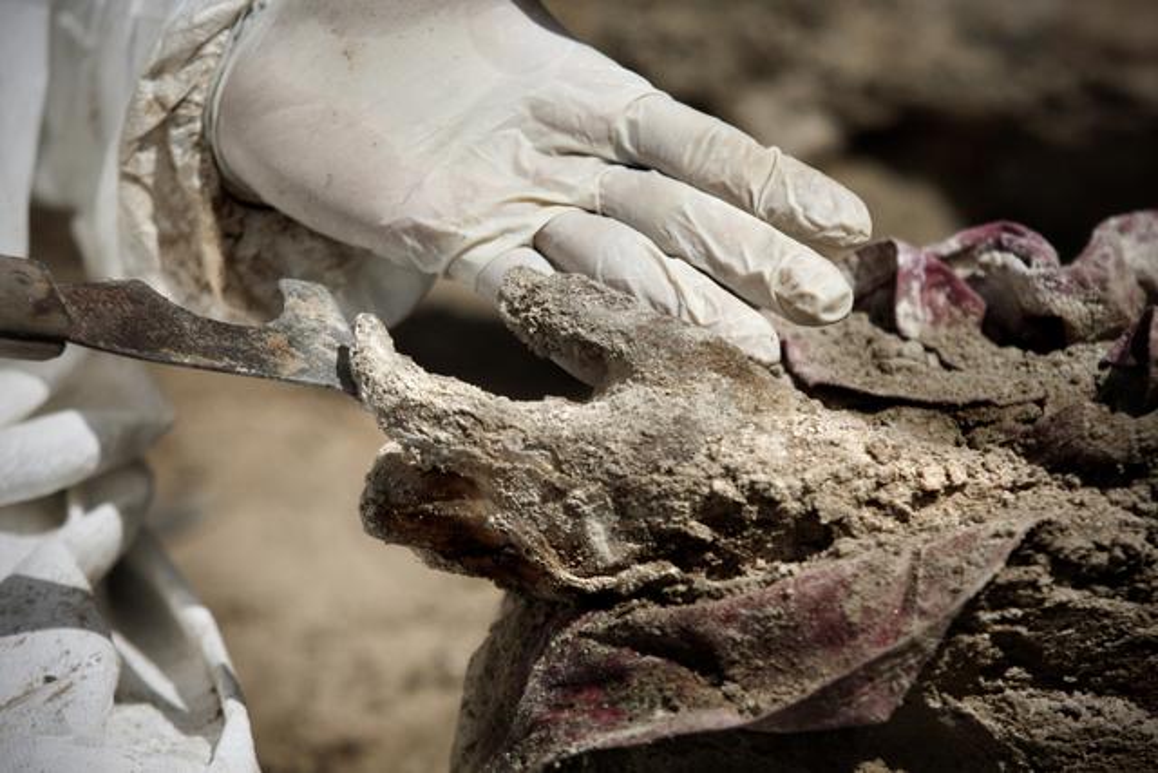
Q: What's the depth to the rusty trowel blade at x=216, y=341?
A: The rusty trowel blade at x=216, y=341 sits about 57.7 centimeters away.
